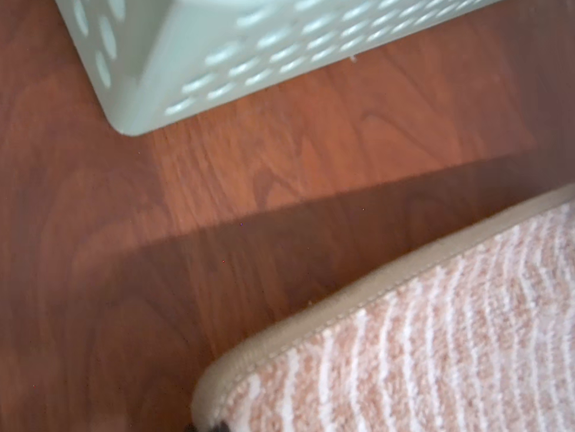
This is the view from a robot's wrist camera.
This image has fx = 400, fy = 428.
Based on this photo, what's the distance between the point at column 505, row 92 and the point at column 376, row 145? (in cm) Around 9.4 cm
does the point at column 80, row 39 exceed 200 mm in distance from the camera No
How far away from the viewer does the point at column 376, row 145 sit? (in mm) Around 176 mm
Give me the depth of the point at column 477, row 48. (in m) Around 0.221 m
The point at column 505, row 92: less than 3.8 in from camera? No
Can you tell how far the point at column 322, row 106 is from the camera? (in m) Around 0.164 m
